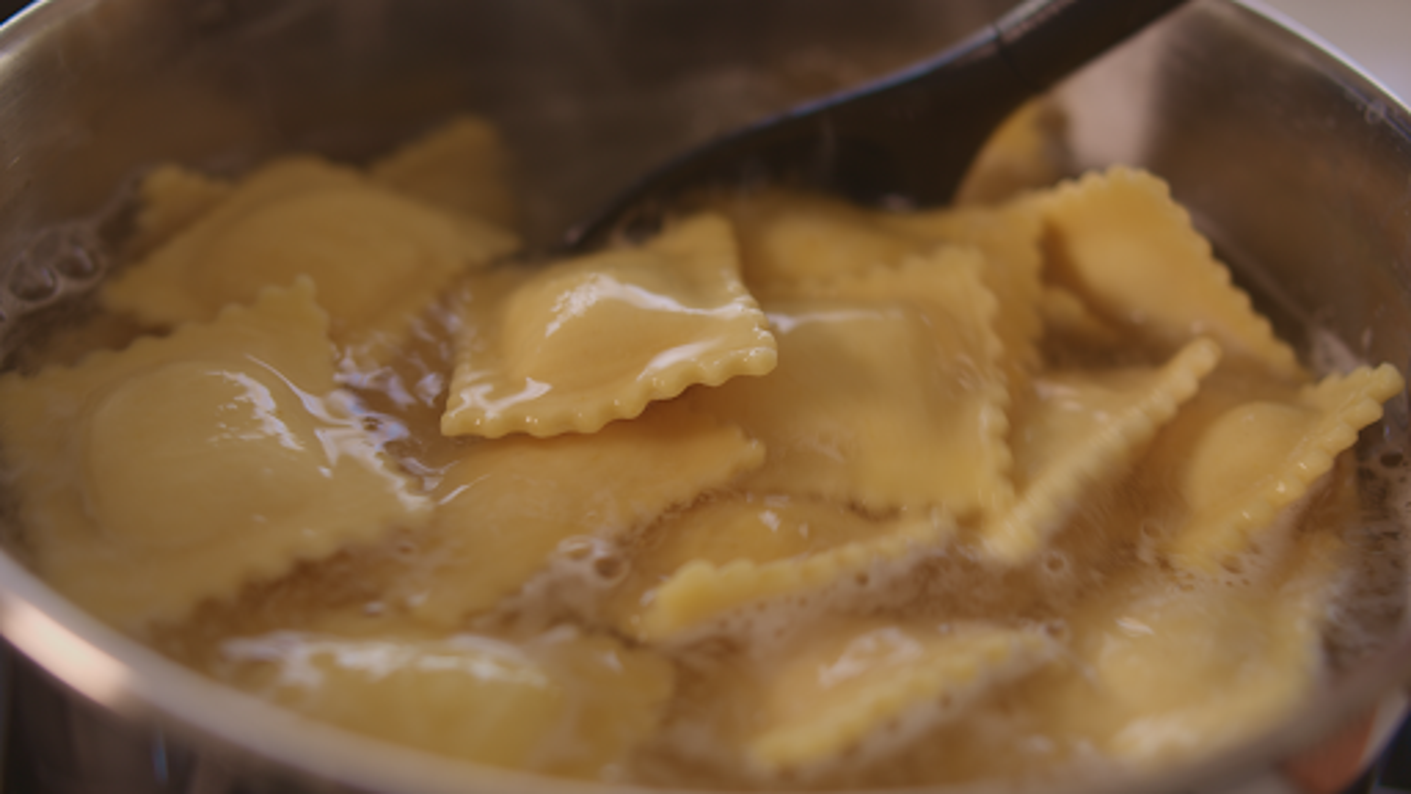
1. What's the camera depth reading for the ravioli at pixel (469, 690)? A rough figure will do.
Around 19cm
